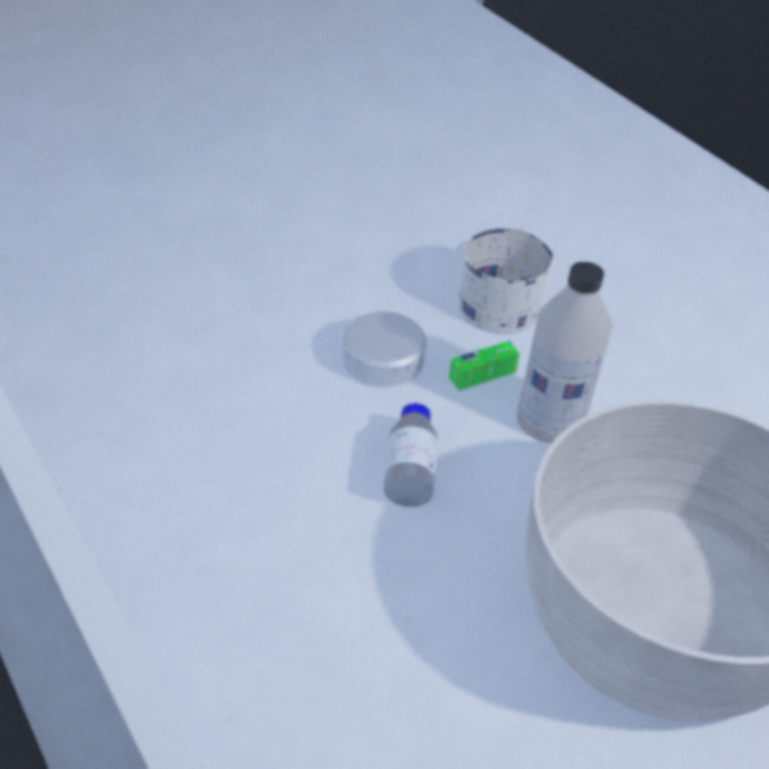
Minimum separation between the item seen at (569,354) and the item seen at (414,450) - 0.088 meters
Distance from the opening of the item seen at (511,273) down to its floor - 0.070 meters
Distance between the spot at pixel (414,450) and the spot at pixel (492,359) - 0.165 meters
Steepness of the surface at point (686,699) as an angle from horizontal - 82°
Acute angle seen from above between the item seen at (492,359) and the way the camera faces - 59°
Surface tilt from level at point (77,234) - 0°
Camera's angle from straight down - 46°
